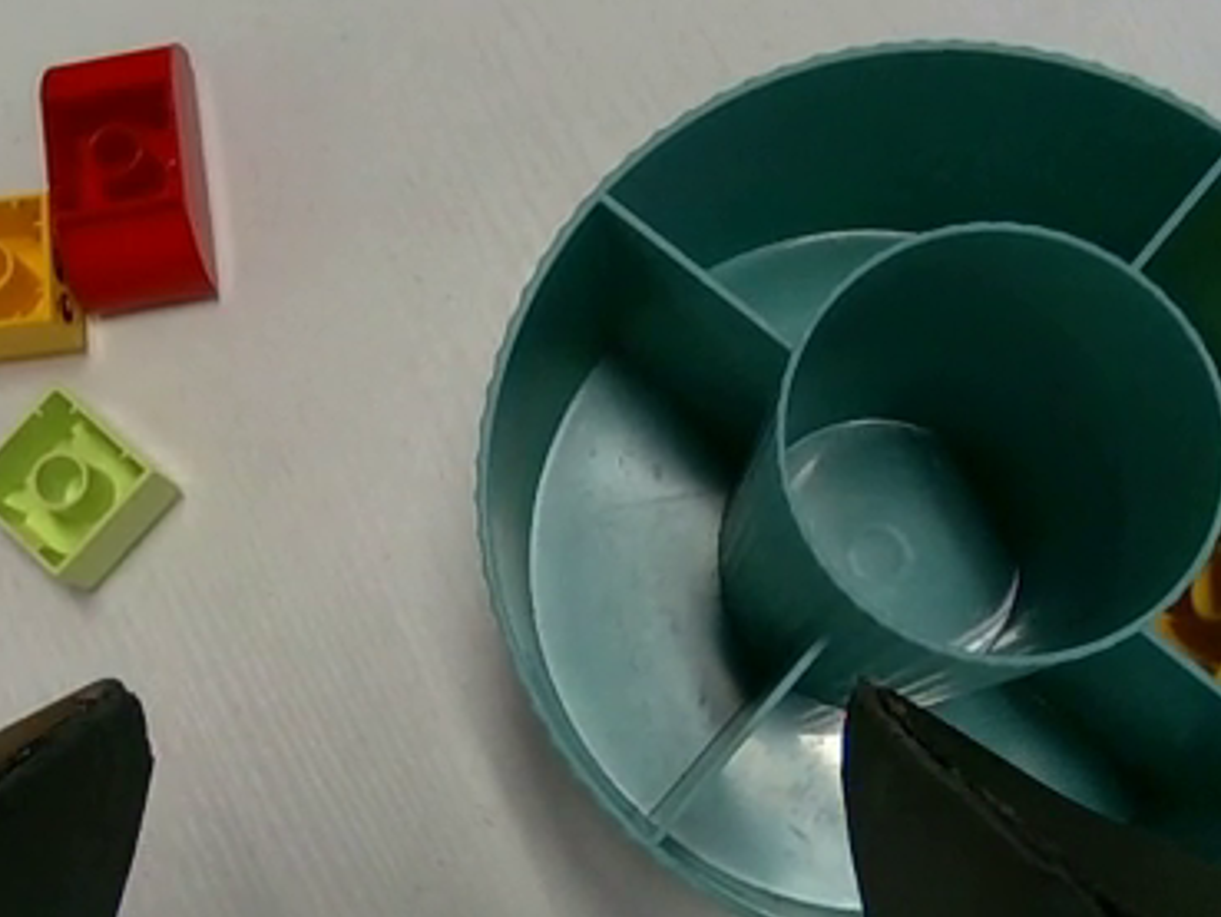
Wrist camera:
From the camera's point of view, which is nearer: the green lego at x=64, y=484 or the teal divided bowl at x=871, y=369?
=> The teal divided bowl, by the look of it.
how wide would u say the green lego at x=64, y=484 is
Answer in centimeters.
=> Something like 3.7 centimeters.
